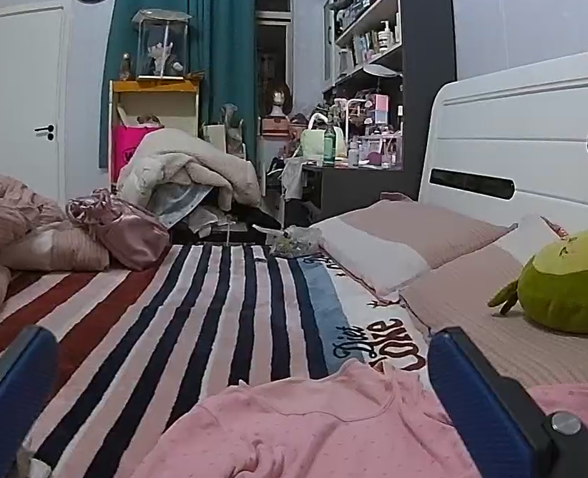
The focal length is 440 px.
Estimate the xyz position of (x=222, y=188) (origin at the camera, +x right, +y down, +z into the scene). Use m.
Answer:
(-0.341, -0.241, 2.075)

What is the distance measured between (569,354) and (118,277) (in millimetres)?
1031

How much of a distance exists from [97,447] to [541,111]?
3.936 ft

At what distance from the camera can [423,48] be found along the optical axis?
1.649m

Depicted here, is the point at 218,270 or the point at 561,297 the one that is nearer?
the point at 561,297

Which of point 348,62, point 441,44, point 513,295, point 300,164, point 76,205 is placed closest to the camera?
point 513,295

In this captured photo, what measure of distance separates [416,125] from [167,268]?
1.136 metres

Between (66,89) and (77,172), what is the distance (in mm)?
655

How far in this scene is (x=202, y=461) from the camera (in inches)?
17.54

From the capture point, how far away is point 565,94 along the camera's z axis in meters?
0.901

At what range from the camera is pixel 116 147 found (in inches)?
108.77

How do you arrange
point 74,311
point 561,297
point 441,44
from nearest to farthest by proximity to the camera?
1. point 561,297
2. point 74,311
3. point 441,44

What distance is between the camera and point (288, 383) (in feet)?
2.084

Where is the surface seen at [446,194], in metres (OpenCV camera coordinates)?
(0.550, -0.151, 1.501)

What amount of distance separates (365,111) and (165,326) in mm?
1909

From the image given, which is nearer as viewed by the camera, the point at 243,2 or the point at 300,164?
the point at 300,164

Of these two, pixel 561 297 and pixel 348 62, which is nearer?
pixel 561 297

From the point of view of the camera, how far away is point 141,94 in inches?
110.57

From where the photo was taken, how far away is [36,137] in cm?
287.4

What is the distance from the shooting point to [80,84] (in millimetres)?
2865

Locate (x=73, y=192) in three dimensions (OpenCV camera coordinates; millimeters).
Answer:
(-1653, -335, 2984)

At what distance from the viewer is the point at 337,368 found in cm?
71.5

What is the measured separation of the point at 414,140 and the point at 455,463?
4.841ft
